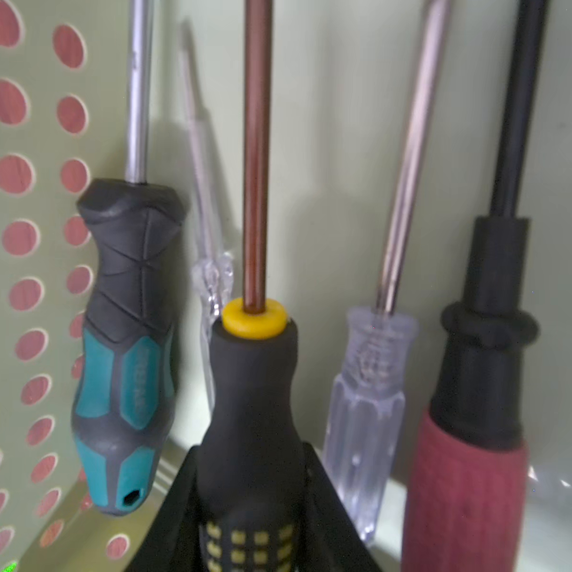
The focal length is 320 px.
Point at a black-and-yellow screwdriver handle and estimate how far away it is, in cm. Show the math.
Location: (250, 485)
Opposite edges: (201, 443), (301, 443)
Apparent size = 301 − 201 = 100 px
True size ≈ 2.2 cm
Depth = focal length × true size ÷ apparent size = 320 × 2.2 ÷ 100 = 7.0 cm
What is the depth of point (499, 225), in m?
0.06
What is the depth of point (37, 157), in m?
0.08
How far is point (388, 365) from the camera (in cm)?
7.7
